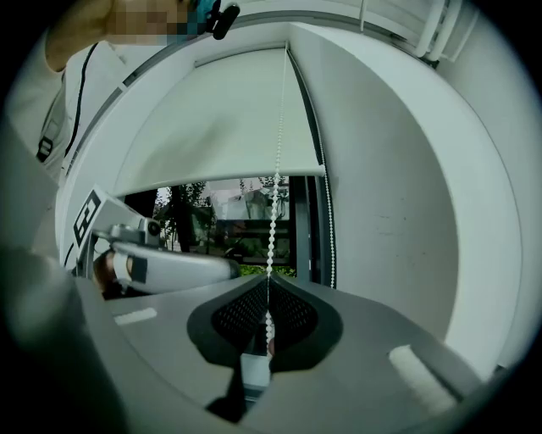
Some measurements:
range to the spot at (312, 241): 12 inches
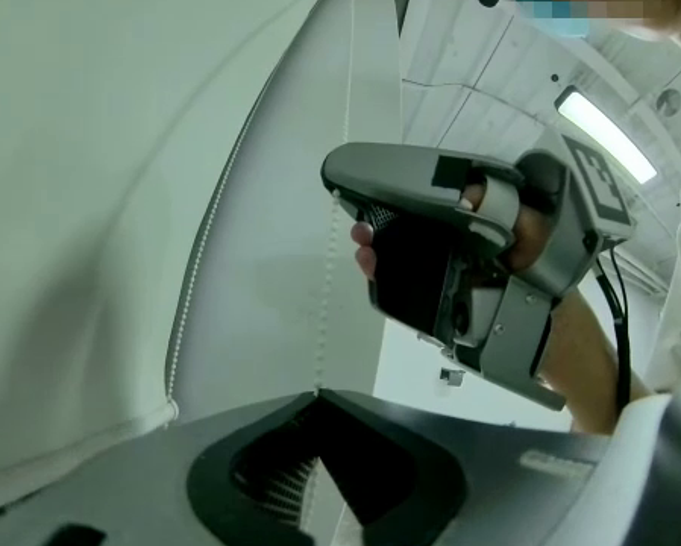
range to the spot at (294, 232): 9 inches
